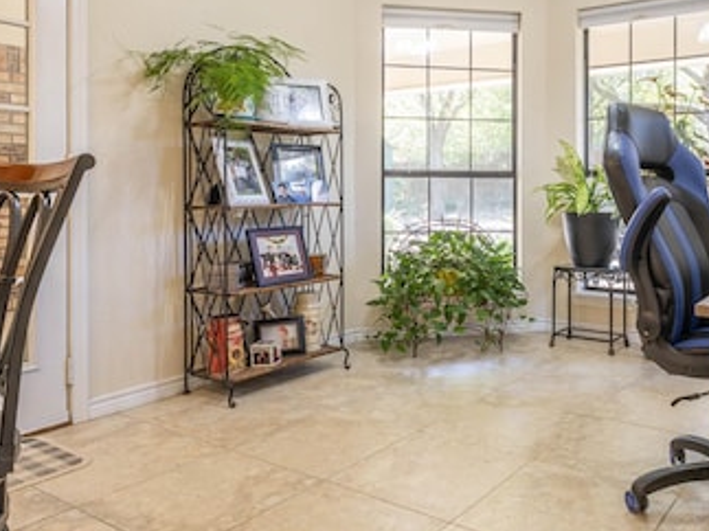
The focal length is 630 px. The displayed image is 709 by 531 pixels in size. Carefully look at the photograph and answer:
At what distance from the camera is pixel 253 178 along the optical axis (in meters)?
3.29

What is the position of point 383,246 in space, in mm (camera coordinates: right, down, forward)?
(212, -132, 4189)

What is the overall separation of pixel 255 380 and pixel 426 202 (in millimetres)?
1588

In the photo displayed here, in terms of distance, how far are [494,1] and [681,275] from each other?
281 centimetres

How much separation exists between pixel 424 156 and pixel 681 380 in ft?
6.98

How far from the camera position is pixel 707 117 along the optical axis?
3.42 metres

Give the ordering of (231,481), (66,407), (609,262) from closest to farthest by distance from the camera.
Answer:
(231,481) < (66,407) < (609,262)

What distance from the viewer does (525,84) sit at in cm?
404

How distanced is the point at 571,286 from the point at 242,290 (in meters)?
2.01

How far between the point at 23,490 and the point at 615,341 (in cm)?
302

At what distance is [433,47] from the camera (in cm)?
413

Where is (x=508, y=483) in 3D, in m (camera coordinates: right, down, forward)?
(0.54, 0.74, 2.17)

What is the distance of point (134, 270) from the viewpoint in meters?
3.16

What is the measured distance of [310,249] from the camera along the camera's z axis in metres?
3.87

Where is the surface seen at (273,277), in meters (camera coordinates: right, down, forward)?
(-0.37, 0.05, 3.33)

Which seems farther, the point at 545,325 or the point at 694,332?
the point at 545,325

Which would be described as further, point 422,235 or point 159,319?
point 422,235

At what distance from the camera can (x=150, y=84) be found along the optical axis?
3.10 metres

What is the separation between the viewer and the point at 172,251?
129 inches

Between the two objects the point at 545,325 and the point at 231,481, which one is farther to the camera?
the point at 545,325

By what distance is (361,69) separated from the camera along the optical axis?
13.2 ft

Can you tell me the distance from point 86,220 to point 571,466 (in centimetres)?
223

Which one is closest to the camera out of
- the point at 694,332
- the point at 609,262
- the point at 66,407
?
the point at 694,332
